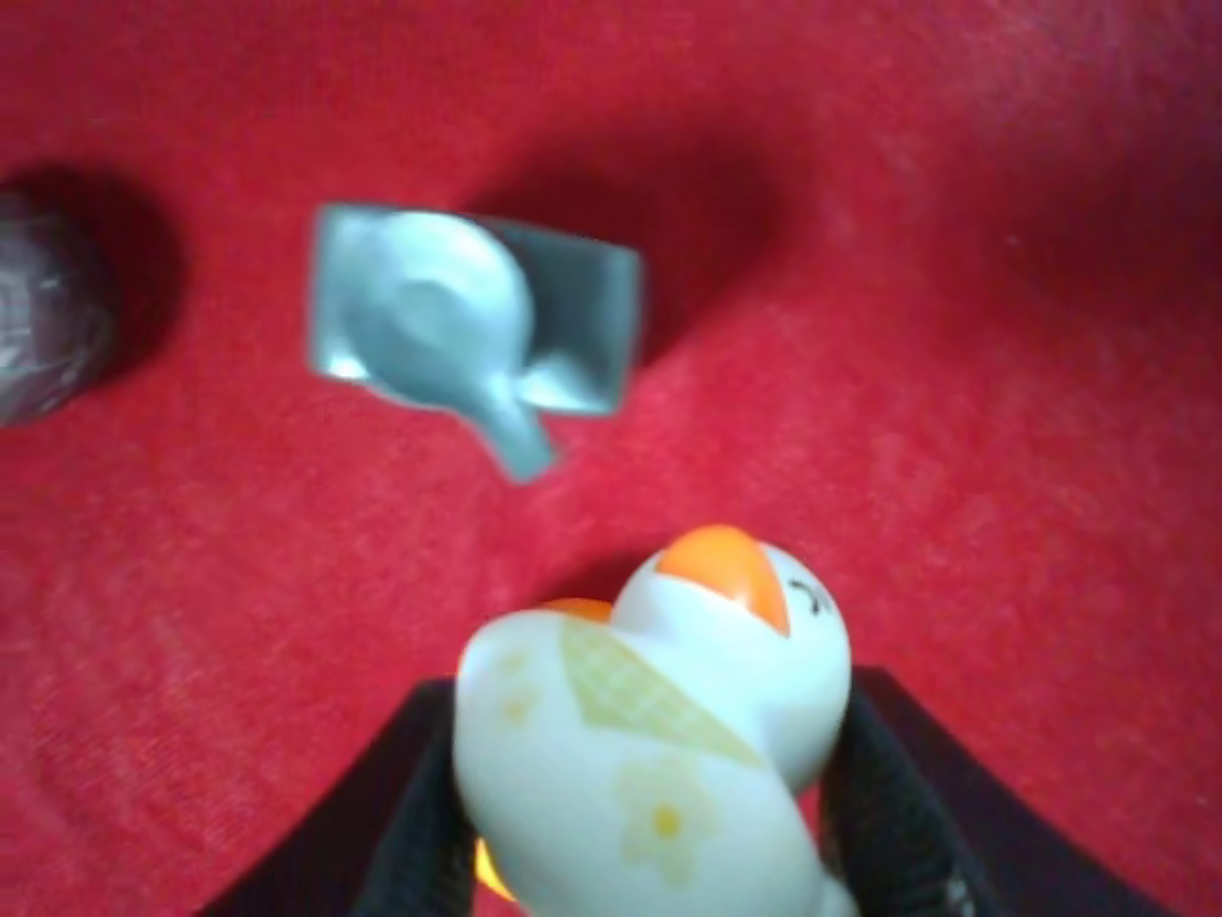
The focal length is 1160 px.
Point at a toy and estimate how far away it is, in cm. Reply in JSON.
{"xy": [642, 736], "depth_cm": 9.4}
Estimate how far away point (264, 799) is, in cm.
35.3
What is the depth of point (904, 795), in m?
0.094
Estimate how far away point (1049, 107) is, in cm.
31.2
